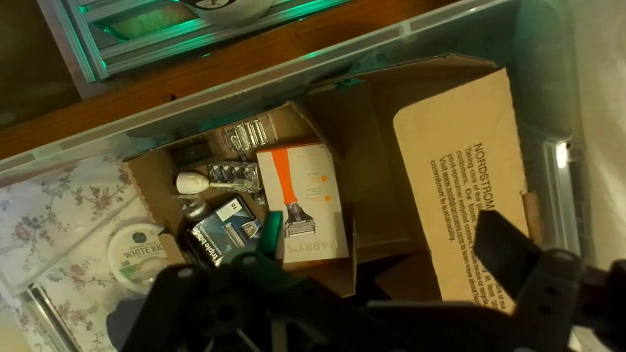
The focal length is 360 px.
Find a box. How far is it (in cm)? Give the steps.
Position in the image: (296, 166)
Opposite edges: (270, 210), (339, 197)
Apparent size = √((339 - 270)² + (210 - 197)²) = 70 px
Actual size ≈ 10.8 cm
Depth = focal length · actual size / apparent size = 360 · 10.8 / 70 = 55.5 cm
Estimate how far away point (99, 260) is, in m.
0.627
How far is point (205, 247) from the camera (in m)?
0.577
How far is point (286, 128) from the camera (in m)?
0.540
